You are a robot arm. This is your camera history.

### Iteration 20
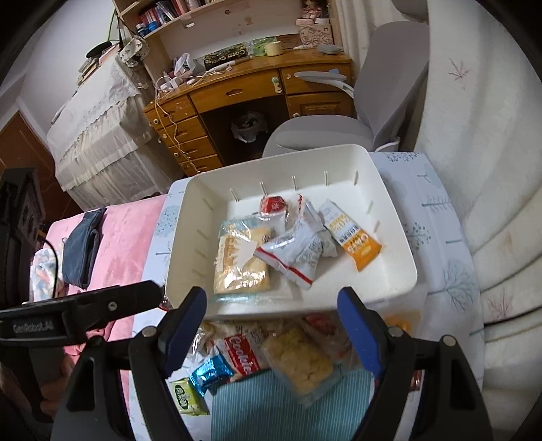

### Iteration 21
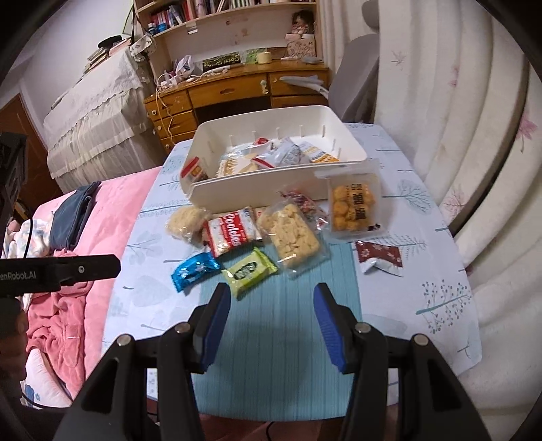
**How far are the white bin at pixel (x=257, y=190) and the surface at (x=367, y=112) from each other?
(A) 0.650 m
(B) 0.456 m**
A

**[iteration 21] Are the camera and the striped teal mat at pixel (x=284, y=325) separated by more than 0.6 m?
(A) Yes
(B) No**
B


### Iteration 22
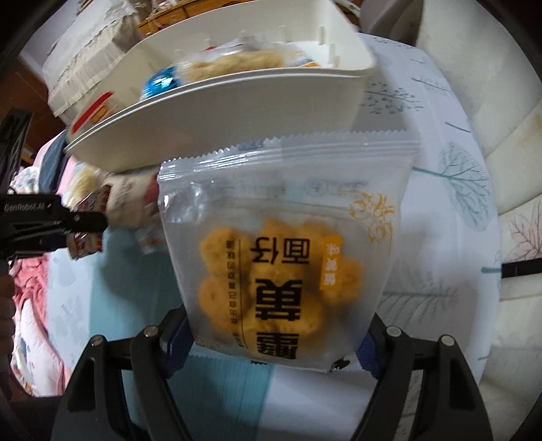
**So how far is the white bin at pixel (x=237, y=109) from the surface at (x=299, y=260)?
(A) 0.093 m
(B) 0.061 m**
A

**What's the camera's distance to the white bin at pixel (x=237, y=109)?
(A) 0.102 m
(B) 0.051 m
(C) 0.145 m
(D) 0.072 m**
A

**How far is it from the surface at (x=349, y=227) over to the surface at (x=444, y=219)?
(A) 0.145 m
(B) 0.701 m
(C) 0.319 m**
A

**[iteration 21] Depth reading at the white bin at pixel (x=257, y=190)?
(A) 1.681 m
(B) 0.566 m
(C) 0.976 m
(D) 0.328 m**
D

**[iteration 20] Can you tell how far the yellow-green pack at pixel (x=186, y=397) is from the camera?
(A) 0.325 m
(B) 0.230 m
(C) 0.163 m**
B

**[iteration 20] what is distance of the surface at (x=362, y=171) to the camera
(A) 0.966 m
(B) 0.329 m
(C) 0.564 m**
B

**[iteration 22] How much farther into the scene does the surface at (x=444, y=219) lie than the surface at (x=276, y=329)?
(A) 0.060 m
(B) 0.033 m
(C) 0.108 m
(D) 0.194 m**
A

